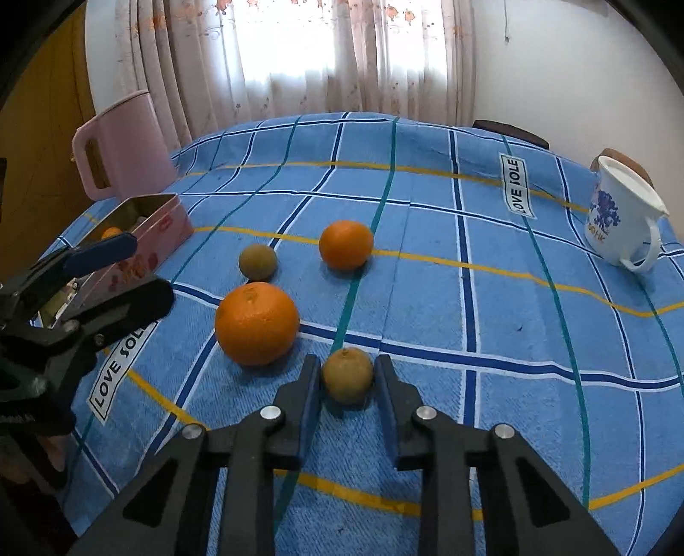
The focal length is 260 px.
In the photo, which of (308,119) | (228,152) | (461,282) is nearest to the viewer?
(461,282)

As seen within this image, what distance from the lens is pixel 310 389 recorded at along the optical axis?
9.3cm

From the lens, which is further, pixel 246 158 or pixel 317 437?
pixel 246 158

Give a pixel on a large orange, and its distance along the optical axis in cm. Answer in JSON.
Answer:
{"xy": [257, 323], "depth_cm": 12.1}

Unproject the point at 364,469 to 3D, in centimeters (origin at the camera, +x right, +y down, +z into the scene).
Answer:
(0.9, 7.8, 9.8)

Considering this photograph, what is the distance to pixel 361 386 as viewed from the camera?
4.35 inches

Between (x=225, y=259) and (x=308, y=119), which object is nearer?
(x=225, y=259)

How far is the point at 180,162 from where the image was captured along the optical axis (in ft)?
1.399

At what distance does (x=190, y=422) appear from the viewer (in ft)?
0.374

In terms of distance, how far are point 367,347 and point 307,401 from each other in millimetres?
61

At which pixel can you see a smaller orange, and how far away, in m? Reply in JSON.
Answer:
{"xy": [346, 244], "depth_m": 0.168}

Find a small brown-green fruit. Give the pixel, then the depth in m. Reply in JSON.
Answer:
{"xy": [347, 374], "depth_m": 0.111}

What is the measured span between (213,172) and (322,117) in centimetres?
20.2

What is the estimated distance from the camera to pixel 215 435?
68 millimetres

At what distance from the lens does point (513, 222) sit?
21.7 centimetres

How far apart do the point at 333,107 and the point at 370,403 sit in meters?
1.448

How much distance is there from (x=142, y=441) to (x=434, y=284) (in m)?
0.212

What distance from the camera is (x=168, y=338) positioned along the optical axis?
15.3 centimetres

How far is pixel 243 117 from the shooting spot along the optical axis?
86.3cm

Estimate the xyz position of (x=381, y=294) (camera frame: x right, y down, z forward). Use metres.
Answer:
(0.023, 0.000, 0.167)

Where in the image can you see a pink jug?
[124, 143]
